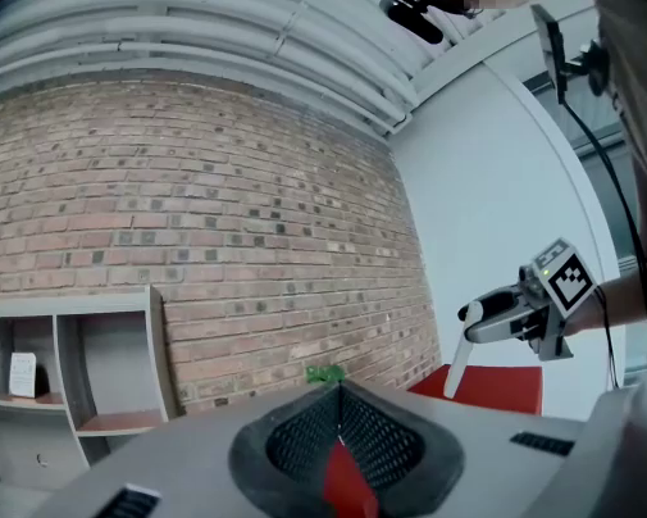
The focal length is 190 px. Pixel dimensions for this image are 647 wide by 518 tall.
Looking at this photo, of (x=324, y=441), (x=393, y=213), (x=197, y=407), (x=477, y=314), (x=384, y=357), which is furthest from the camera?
(x=393, y=213)

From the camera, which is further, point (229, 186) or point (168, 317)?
point (229, 186)

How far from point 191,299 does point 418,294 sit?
121.0 cm

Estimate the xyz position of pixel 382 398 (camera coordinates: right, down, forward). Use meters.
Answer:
(0.028, 0.066, 0.075)

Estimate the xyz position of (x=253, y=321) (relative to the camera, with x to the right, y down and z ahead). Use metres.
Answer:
(-0.235, 0.201, 0.598)

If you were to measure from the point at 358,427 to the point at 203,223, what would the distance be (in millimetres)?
716

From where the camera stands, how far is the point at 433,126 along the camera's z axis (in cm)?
128.7

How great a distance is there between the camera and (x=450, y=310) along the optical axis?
44.17 inches

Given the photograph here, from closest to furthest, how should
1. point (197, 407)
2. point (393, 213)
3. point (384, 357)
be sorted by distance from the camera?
point (197, 407)
point (384, 357)
point (393, 213)

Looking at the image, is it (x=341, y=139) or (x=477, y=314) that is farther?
(x=341, y=139)

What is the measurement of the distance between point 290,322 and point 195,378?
0.360 m

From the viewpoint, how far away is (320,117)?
1197 mm

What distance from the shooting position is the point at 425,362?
1.011 m

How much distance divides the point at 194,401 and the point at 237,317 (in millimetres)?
297

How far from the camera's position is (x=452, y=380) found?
234 mm

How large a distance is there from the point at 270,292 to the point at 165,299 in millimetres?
338

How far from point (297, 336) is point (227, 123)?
3.277 feet

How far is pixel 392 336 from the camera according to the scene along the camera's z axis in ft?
3.014

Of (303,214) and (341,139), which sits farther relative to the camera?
(341,139)

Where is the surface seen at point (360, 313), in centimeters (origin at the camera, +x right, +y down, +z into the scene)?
(17.1, 24.9, 84.9)

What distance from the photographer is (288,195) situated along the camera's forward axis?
83.9 centimetres

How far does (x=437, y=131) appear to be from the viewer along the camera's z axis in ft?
4.136

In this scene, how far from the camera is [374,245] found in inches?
41.39
